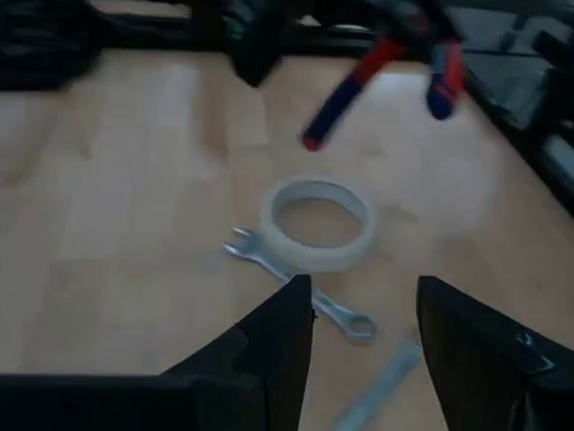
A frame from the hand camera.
Question: what depth is the white tape roll at [320, 221] at
Give it in centimetres.
Answer: 36.1 cm

Question: Compute the depth of the point at [259, 233] in camera coordinates. Give it in centimetres.
Answer: 34.4 cm

Question: How much is the distance from the white tape roll at [320, 221] to the point at [259, 233]? Give it in centimetres.
Answer: 5.6 cm

Question: Tell me if the point at [501, 231] is farther away than the point at [228, 86]. Write 1 for yes and 0 for no.
Answer: 0

Question: Measure how far the point at [511, 411] and the point at [442, 194] are from each other. Give it in centimetres.
Answer: 36.8 cm

Question: Now find how far the point at [196, 192] is from the point at [228, 86]. Give it in centimetres.
Answer: 20.1 cm

Question: Of the point at [511, 411] and the point at [196, 192], which has the smaller depth?
Answer: The point at [511, 411]

Question: Distance between the point at [501, 231] and the point at [324, 50] please
Give it in centimetres.
Answer: 39.0 cm

